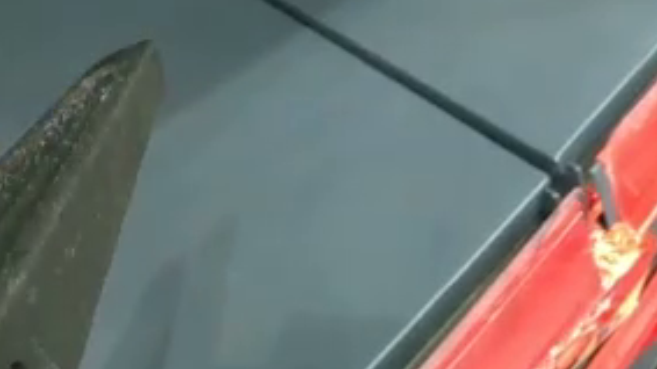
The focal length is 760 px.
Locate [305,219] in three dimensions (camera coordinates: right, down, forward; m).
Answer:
(-0.007, 0.011, 0.252)

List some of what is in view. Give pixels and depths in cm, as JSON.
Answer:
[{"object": "grey shelf", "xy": [349, 133], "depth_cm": 27.2}]

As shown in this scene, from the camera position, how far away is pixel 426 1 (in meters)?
0.319

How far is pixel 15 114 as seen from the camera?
0.949 feet

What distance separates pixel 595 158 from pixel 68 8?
0.223m

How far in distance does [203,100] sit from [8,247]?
0.201m

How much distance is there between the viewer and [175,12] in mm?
317

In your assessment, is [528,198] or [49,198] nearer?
[49,198]

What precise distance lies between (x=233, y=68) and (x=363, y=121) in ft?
0.189

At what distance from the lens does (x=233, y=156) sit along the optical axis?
0.882ft

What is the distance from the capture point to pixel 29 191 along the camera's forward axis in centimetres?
9.5

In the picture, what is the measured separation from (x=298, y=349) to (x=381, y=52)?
0.415 ft

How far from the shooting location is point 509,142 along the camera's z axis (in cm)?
27.1

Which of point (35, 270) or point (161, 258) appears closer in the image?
point (35, 270)

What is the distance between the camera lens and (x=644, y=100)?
296 mm

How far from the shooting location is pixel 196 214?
0.256 meters

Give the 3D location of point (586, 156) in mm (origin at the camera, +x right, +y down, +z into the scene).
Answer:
(96, -10, 273)
